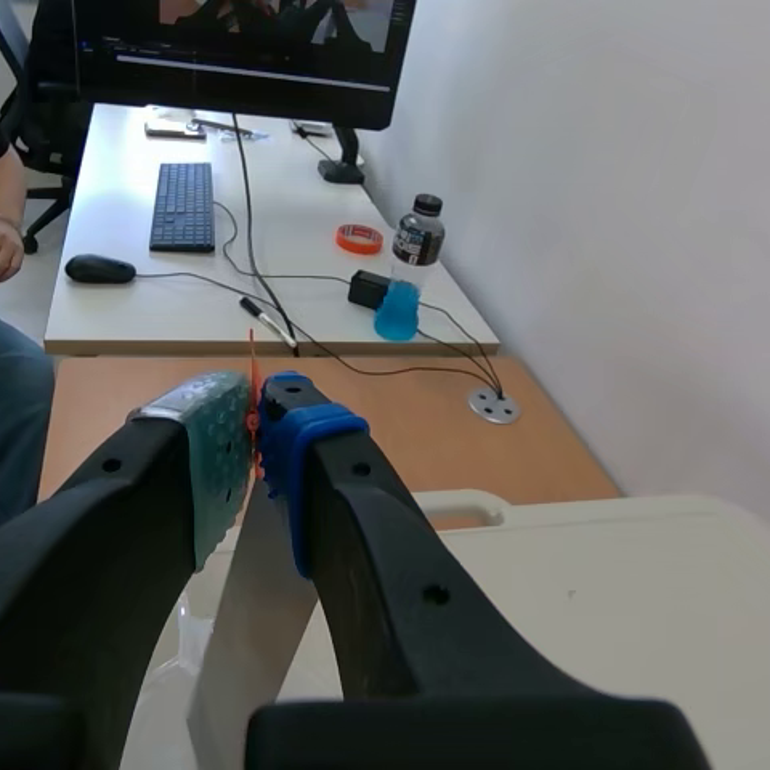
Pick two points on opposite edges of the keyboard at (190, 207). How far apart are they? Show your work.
True span ≈ 11.0 cm
Edges: (154, 207), (212, 207)
Span in the image = 212 − 154 = 58 px
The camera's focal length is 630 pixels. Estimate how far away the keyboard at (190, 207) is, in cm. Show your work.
Depth = focal length × true span ÷ span in the image = 630 × 11.0 ÷ 58 = 119.5 cm
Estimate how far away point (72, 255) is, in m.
1.040
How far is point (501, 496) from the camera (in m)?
0.762
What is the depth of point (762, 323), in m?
0.617
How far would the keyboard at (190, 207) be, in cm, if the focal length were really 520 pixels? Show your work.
Depth = focal length × true span ÷ span in the image = 520 × 11.0 ÷ 58 = 98.6 cm
